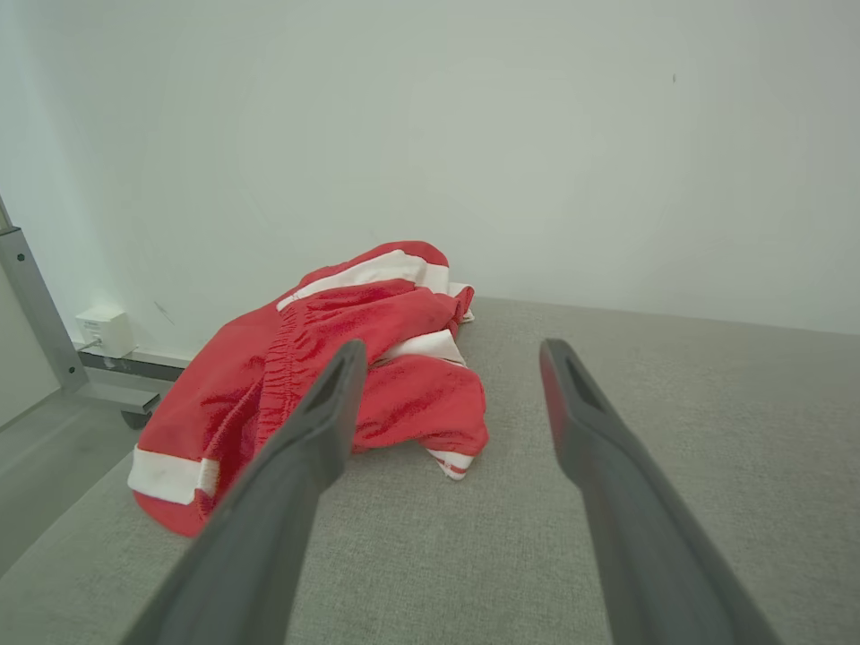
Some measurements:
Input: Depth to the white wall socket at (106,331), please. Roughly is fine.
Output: about 84 cm
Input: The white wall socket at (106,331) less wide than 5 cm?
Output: no
